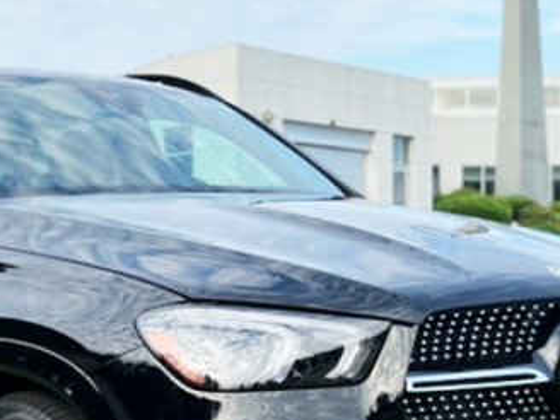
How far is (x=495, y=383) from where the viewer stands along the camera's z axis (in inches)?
117

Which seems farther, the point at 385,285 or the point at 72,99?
the point at 72,99

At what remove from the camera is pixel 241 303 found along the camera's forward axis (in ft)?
9.48

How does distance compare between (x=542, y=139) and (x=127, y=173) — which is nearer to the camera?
(x=127, y=173)

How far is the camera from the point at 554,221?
3905 cm

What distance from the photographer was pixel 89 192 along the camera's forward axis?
384 centimetres

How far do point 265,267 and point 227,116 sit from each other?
2.09 metres

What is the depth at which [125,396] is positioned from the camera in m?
2.86

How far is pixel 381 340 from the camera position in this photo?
2.86 m

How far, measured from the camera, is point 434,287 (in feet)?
9.76

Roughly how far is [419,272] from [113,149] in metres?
1.45

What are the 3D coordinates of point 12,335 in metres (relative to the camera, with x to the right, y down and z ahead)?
(-0.62, 0.29, 3.13)

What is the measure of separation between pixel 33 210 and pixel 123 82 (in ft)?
4.61

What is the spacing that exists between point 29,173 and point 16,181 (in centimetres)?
8

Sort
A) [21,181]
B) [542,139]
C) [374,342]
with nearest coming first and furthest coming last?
[374,342] → [21,181] → [542,139]

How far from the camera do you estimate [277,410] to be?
2.79 m

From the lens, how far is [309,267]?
2.99 meters

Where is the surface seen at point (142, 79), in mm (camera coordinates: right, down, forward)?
(-517, -493, 5004)

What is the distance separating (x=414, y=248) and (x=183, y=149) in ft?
4.36

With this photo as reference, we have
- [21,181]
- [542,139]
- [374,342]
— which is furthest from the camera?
[542,139]

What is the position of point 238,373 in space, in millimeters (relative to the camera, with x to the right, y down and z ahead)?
(-87, 344, 2803)

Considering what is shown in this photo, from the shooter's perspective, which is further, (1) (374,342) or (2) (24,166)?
(2) (24,166)

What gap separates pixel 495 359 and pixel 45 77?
2.14m
